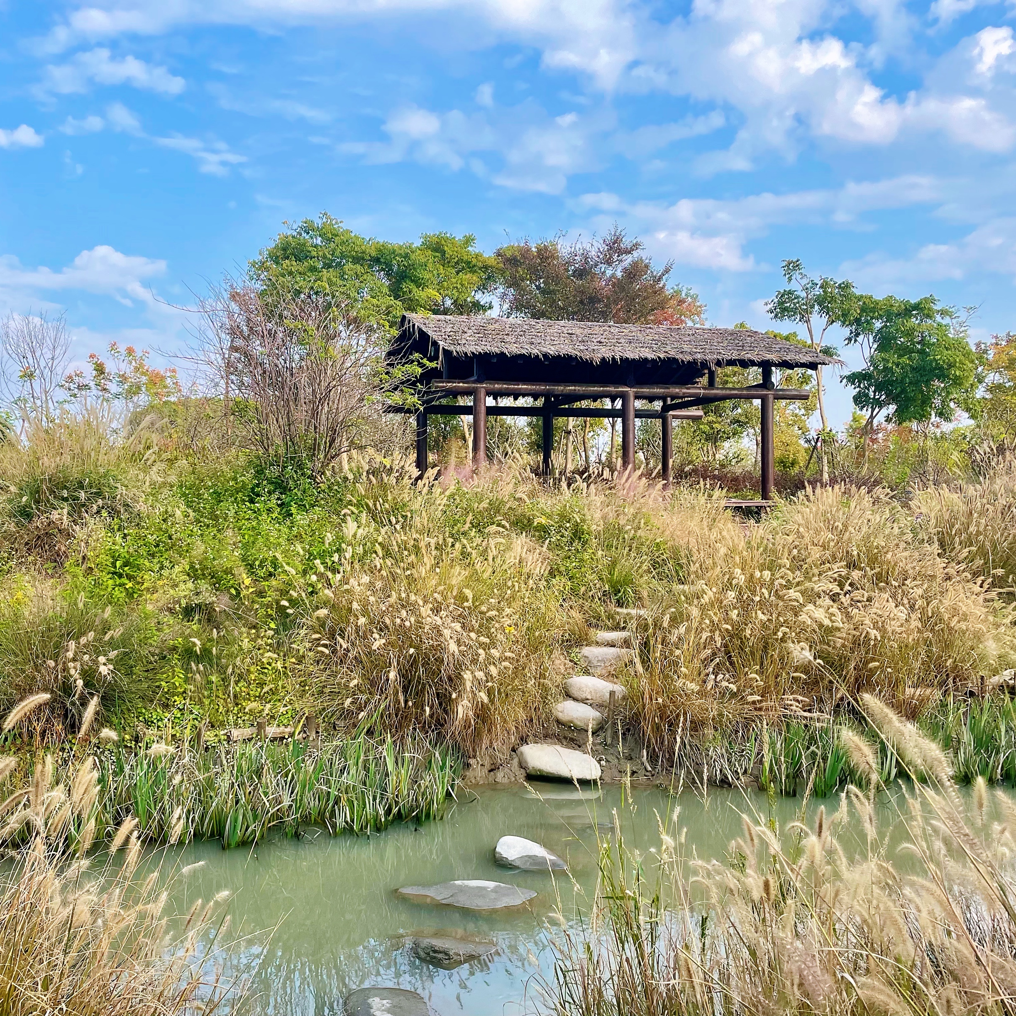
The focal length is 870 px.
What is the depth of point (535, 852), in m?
4.086
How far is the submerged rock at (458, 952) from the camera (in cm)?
321.5
